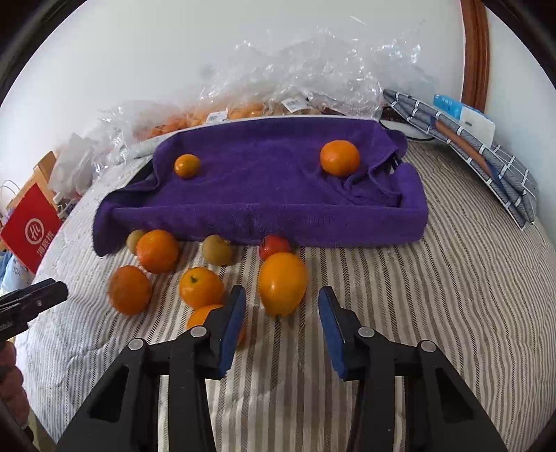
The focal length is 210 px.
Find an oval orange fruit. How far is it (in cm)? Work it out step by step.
Location: (282, 283)
Endpoints: (282, 252), (282, 316)
Span in the image = 316 - 252 = 64 px
Real span ≈ 4.0 cm
Distance = focal length * real span / span in the image = 210 * 4.0 / 64 = 13.1 cm
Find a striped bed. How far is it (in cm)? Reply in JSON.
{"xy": [434, 296], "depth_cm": 12.7}
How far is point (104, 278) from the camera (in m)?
0.169
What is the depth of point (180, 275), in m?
0.164
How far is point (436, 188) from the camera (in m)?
0.206
